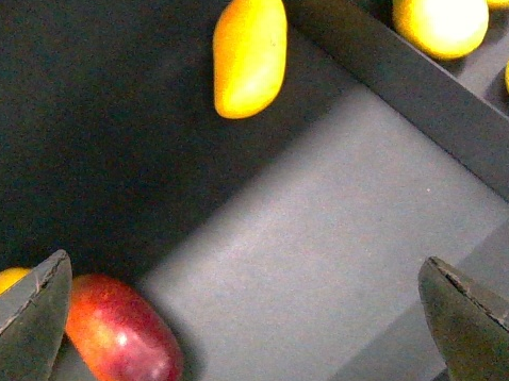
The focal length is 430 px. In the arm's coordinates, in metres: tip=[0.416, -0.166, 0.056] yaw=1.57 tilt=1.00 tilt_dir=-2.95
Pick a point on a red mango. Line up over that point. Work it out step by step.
Red mango: pixel (122, 336)
Where the gripper would land: (308, 345)
Error right in the picture ≈ -0.123 m
Error up in the picture ≈ 0.000 m
Picture right, in the arm's axes = (cos(yaw), sin(yaw)) = (cos(1.57), sin(1.57)) = (0.001, 1.000)
Picture up, in the arm's axes = (-sin(yaw), cos(yaw)) = (-1.000, 0.001)
Move = error right · picture right + error up · picture up = -0.123 · (0.001, 1.000) + 0.000 · (-1.000, 0.001) = (0.000, -0.123) m
Target = tip + move = (0.416, -0.166) + (0.000, -0.123) = (0.416, -0.289) m
Distance to move = √(0.000² + (-0.123)²) = 0.123 m
Lined up to begin with (within 0.02 m)? 0.123 ≥ 0.02, so no
